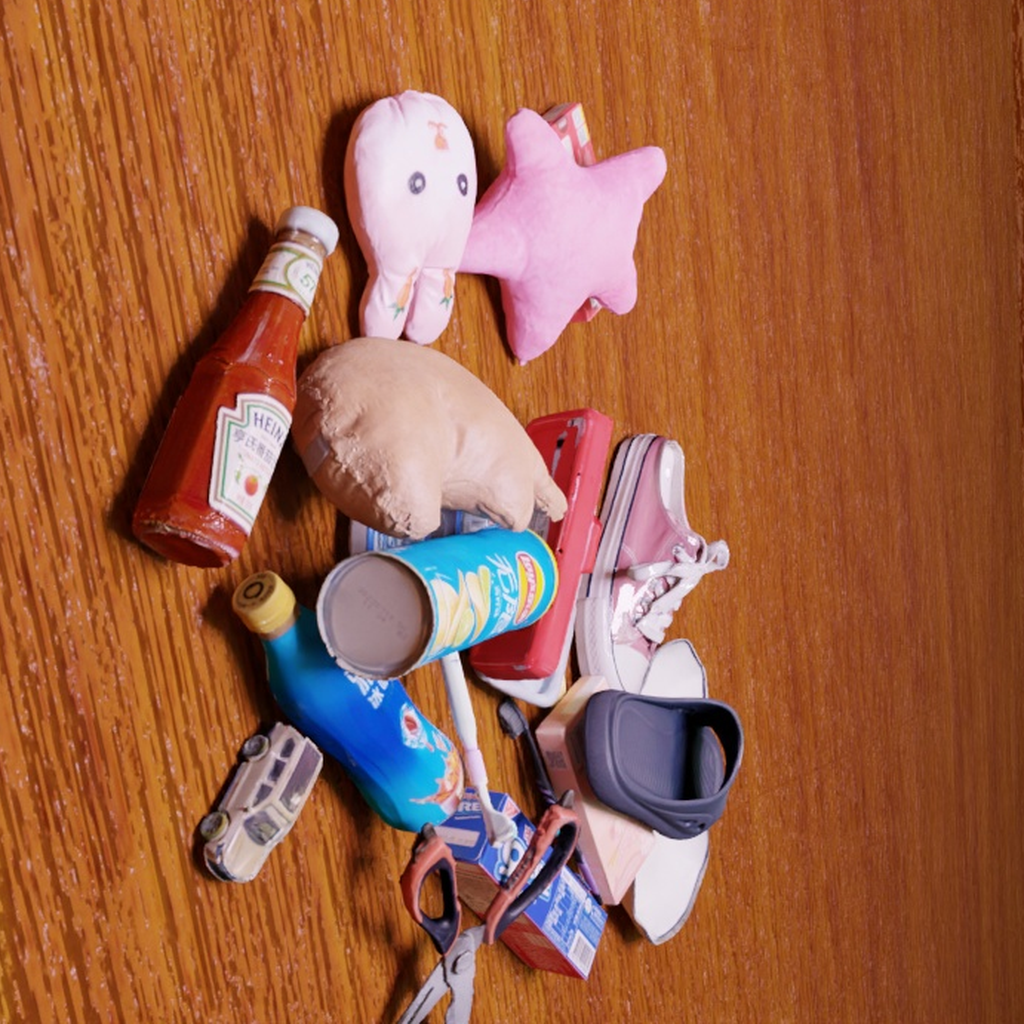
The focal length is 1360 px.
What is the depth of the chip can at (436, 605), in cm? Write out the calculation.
Edge pixels: (318, 629), (556, 577)
True span across the view ≈ 14.5 cm
Span in pixels = √((556 − 318)² + (629 − 577)²) = 244 px
Depth = focal length × true span / span in pixels = 1360 × 14.5 / 244 = 80.8 cm
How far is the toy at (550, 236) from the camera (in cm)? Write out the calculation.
Edge pixels: (573, 149), (513, 354)
True span across the view ≈ 15.2 cm
Span in pixels = √((573 − 513)² + (354 − 149)²) = 214 px
Depth = focal length × true span / span in pixels = 1360 × 15.2 / 214 = 96.6 cm
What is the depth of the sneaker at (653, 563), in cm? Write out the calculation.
Edge pixels: (676, 442), (616, 689)
True span across the view ≈ 21.1 cm
Span in pixels = √((676 − 616)² + (689 − 442)²) = 254 px
Depth = focal length × true span / span in pixels = 1360 × 21.1 / 254 = 113.0 cm
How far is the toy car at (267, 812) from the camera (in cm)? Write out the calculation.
Edge pixels: (298, 730), (215, 878)
True span across the view ≈ 9.5 cm
Span in pixels = √((298 − 215)² + (878 − 730)²) = 170 px
Depth = focal length × true span / span in pixels = 1360 × 9.5 / 170 = 76.0 cm
